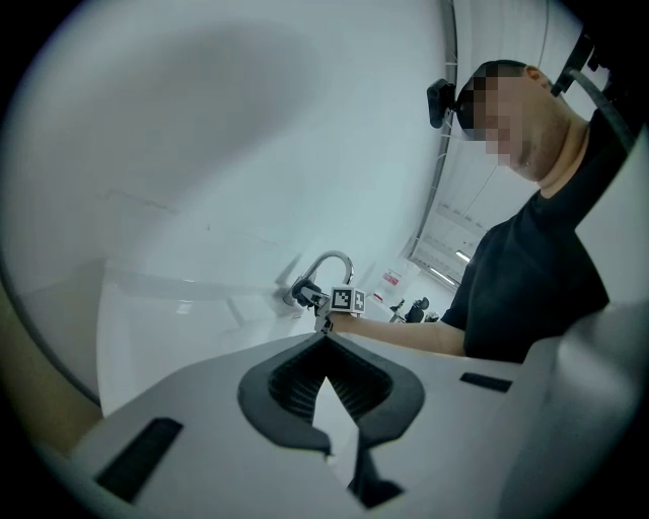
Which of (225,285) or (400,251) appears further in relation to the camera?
(400,251)

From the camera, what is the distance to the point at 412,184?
1214mm

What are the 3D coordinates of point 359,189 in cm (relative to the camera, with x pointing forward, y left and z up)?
(61.7, -14.6, 29.2)

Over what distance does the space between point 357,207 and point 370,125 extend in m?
0.346

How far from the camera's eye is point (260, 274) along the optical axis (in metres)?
0.452

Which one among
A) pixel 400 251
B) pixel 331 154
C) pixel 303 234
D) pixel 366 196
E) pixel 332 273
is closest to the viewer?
pixel 331 154

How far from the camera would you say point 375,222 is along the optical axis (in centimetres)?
96.8

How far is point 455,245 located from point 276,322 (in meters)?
4.815

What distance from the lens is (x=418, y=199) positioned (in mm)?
1732

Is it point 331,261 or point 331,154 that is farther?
point 331,261

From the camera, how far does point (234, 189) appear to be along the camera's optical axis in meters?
0.275

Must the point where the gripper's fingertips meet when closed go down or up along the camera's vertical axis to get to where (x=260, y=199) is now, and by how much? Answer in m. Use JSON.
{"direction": "up", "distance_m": 0.189}

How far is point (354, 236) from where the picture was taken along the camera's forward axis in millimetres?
834

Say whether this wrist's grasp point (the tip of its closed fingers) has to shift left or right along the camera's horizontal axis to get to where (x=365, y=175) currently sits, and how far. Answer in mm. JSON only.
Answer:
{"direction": "right", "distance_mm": 162}

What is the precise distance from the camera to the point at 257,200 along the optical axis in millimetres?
326

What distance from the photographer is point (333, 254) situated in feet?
1.684

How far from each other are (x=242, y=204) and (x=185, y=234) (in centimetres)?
13.6

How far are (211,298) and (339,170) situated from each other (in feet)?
1.735

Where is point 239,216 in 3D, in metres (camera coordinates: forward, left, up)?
(0.315, 0.192, 0.092)

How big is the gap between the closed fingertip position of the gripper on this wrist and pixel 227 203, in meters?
0.317

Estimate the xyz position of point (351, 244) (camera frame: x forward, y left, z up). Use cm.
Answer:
(86.1, -14.7, 7.1)

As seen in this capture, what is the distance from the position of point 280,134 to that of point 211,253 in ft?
1.005

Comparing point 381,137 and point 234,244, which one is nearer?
point 234,244

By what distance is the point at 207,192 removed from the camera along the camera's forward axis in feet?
0.774

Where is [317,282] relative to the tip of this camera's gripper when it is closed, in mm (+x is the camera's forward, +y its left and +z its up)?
(665, 46, -74)

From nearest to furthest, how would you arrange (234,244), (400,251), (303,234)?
1. (234,244)
2. (303,234)
3. (400,251)

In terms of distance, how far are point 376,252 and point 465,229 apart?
96.15 inches
